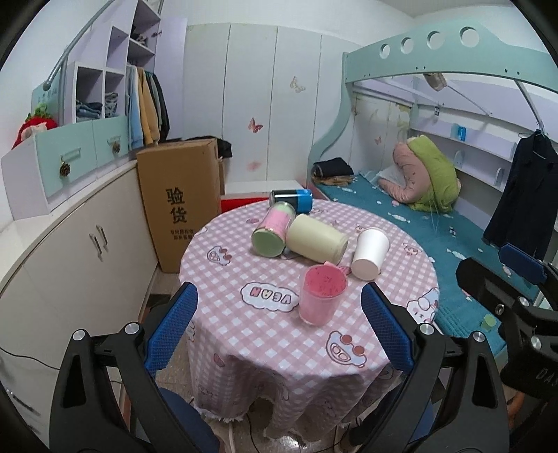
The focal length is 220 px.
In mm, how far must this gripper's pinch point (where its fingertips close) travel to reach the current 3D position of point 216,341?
201

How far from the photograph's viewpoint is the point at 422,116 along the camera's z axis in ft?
5.496

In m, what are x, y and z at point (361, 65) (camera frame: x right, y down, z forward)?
(0.634, -1.230, 1.236)

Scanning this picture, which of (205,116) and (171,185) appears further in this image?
(205,116)

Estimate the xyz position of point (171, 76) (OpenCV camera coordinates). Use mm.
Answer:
(-842, -1155, 1217)

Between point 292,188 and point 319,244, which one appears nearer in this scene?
point 319,244

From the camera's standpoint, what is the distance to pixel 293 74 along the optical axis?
147.5 cm

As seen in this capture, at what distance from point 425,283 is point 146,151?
1264 millimetres

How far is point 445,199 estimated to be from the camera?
127.5 centimetres

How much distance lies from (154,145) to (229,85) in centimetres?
77.3

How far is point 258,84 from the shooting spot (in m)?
1.479

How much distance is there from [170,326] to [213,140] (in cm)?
127.7

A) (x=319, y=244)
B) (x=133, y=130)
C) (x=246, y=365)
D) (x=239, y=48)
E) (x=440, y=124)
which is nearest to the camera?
(x=246, y=365)

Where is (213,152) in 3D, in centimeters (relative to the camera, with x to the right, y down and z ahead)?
(-37.8, -40.9, 114.1)

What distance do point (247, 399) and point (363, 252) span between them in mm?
405

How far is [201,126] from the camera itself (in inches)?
61.07

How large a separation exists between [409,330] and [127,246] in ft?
3.788

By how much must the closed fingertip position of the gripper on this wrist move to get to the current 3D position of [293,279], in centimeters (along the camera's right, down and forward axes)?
(2.5, 6.4, 24.2)

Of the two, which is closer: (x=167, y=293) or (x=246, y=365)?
(x=246, y=365)

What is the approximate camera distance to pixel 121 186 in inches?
32.89

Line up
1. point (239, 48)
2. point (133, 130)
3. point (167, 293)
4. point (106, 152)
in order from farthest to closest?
point (239, 48) > point (167, 293) > point (133, 130) > point (106, 152)

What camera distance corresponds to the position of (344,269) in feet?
1.313

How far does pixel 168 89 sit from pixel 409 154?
1986 millimetres

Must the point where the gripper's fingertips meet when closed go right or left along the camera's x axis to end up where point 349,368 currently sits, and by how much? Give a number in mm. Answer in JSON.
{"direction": "right", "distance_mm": 90}

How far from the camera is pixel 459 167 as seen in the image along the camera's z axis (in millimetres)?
1275

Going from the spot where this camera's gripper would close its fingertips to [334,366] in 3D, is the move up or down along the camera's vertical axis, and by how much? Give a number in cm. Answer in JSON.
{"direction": "down", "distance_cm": 14.6}

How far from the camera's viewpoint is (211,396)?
31.0cm
